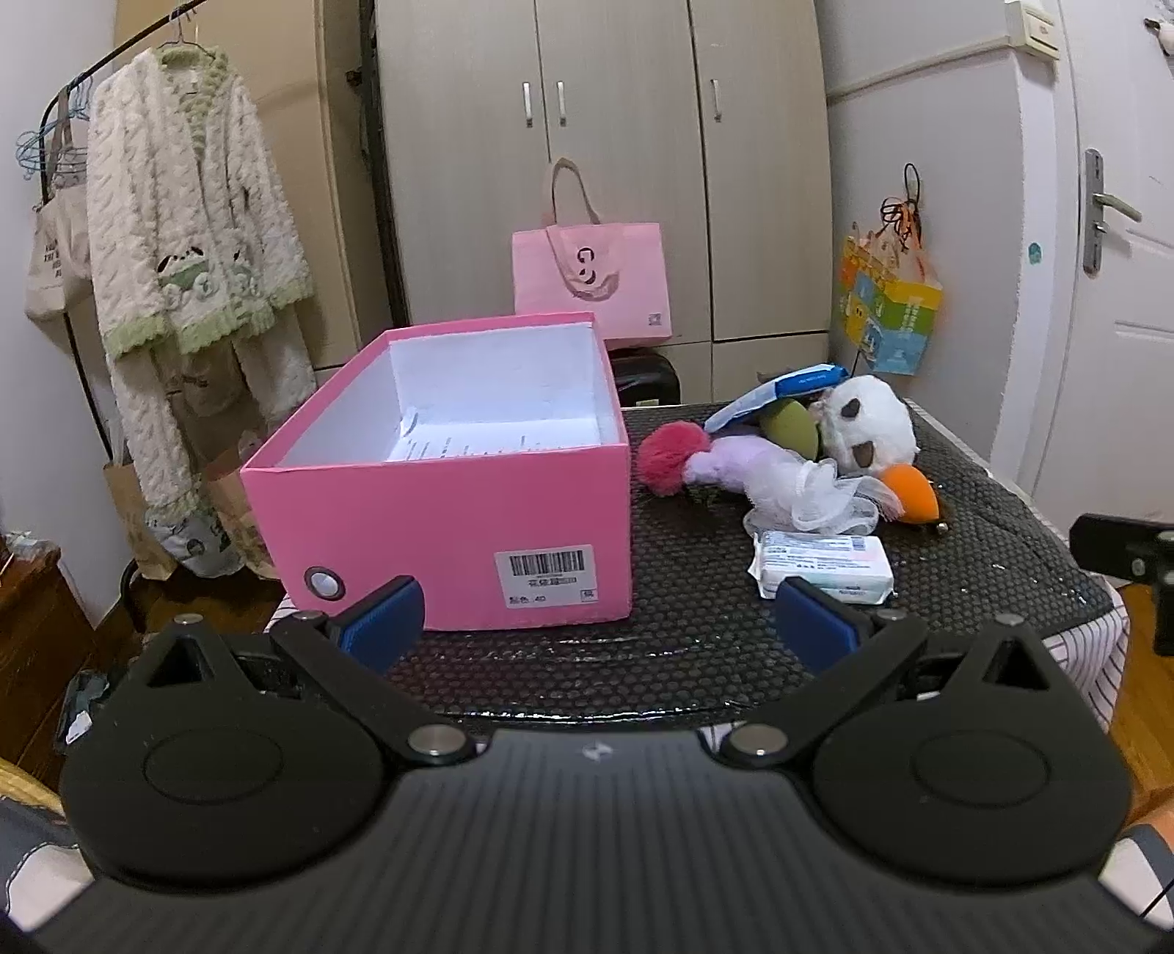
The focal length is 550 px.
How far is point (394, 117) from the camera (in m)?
0.962
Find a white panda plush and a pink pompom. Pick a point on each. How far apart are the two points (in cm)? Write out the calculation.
White panda plush: pixel (866, 428), depth ≈ 37.3 cm
Pink pompom: pixel (662, 455), depth ≈ 40.4 cm
Gap in the image plane ≈ 15.3 cm
Depth gap = 40.4 - 37.3 = 3.1 cm
Distance = √(gap in the image plane² + depth gap²) = √(15.3² + 3.1²) = 15.6 cm
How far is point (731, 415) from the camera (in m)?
0.417
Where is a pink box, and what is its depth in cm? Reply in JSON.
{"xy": [462, 459], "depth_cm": 25.1}
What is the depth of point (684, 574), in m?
0.336
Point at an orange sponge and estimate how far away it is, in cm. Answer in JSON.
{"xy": [907, 481], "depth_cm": 34.8}
